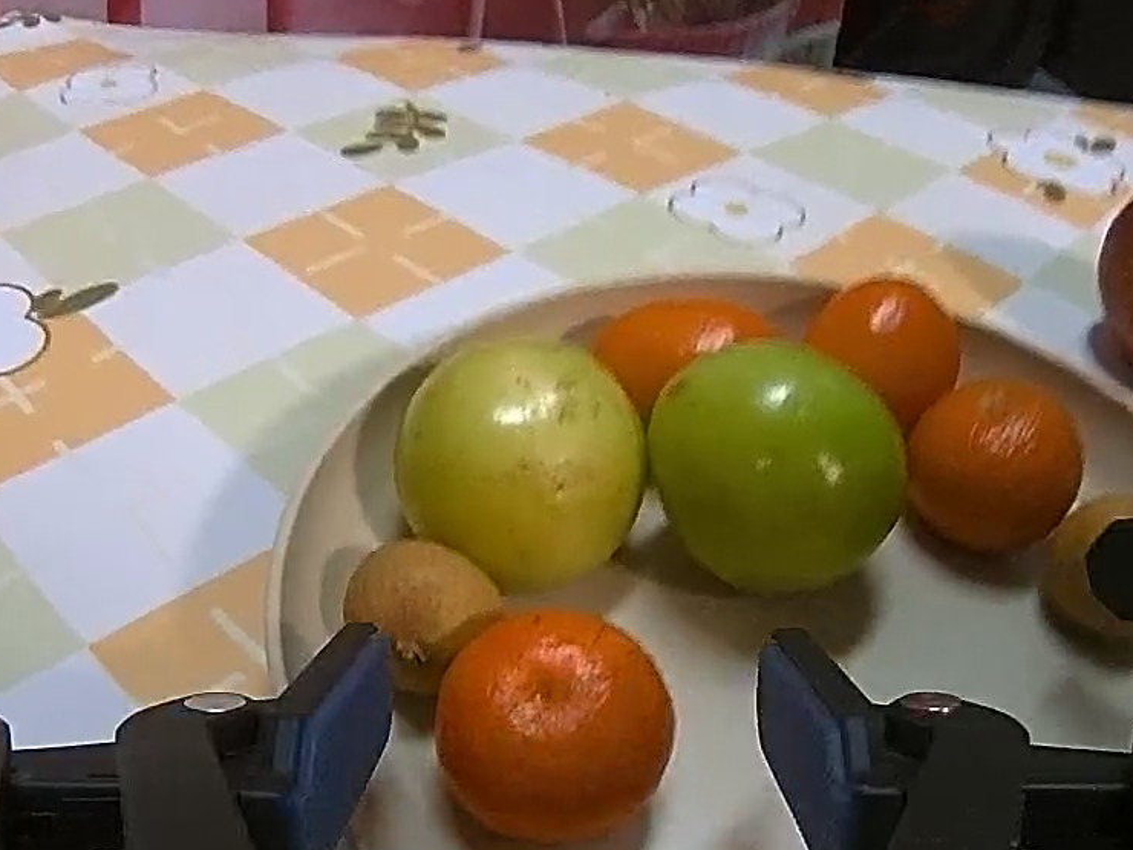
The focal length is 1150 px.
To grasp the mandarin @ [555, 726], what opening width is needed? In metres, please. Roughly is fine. Around 0.04m.
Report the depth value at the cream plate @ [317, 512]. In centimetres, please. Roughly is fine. Around 20cm.
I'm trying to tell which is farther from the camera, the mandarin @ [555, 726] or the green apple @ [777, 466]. The green apple.
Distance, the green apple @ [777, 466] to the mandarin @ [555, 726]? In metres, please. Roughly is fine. Around 0.06m.
